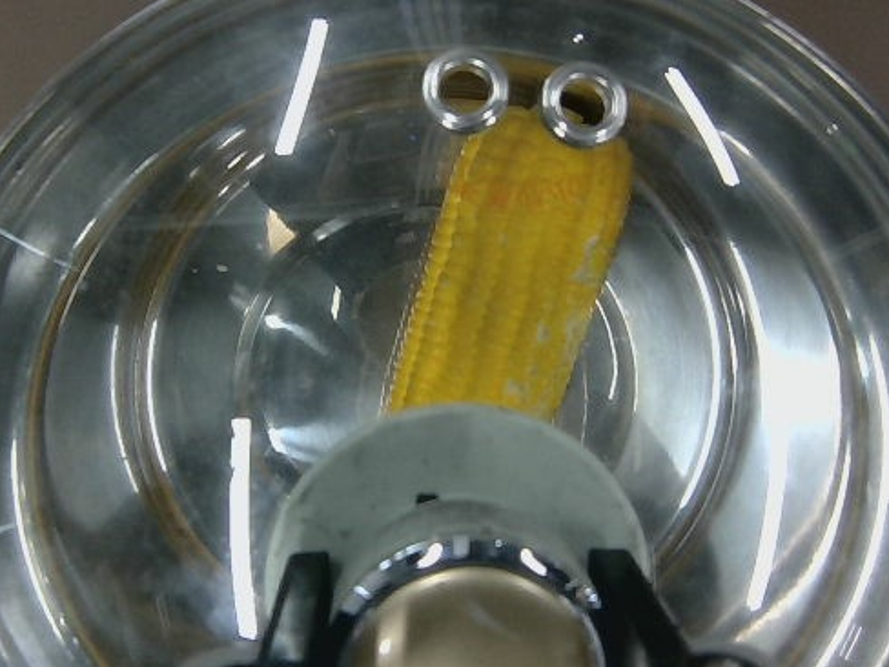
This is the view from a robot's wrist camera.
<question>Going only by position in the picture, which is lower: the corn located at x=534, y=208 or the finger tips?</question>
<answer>the finger tips</answer>
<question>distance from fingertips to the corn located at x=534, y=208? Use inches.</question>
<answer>4.1 in</answer>
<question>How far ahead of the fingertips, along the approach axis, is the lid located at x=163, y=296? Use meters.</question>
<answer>0.088 m</answer>
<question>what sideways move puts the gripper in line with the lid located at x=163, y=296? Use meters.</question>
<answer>0.079 m left</answer>
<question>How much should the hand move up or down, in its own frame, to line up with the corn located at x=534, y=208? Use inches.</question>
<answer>2.8 in up</answer>
